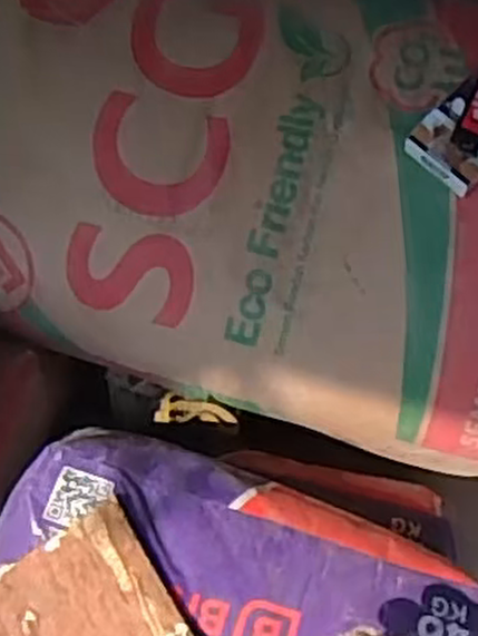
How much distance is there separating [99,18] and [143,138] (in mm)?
108

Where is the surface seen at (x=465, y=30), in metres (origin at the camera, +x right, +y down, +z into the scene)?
(0.174, -0.221, 0.657)

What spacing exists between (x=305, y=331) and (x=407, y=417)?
4.11 inches

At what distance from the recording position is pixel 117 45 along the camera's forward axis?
66.6 centimetres

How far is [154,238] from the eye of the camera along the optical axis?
64.9 cm

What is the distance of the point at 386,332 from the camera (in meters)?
0.642

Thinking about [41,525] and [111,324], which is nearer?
[41,525]

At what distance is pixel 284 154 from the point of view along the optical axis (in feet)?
2.127

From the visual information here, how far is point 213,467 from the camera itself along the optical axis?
2.110ft

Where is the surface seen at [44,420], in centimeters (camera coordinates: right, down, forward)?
(-15.9, 8.4, 73.7)

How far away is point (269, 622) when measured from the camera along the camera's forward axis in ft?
1.892

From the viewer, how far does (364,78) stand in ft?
2.151

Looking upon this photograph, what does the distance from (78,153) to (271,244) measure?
0.157 metres

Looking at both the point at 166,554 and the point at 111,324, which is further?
the point at 111,324

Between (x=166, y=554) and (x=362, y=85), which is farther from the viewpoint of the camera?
(x=362, y=85)

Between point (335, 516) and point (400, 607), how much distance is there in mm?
81

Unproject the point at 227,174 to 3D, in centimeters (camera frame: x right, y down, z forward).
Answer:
(-0.8, -10.6, 64.7)

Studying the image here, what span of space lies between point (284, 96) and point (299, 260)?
125mm

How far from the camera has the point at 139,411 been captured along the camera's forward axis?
2.566 ft

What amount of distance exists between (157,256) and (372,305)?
0.162 metres

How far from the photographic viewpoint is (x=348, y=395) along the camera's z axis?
653 millimetres
